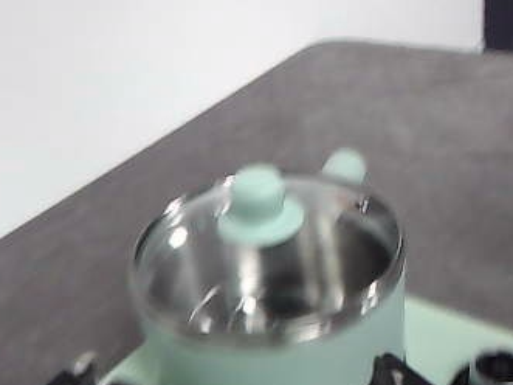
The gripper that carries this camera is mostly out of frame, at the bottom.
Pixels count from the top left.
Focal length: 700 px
Report fingertip-to-lid range. Measure in millimeters. Leave out the unit.
=> 274
Report fingertip-to-pot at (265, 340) range. Measure in millimeters. Leave out the unit.
=> 226
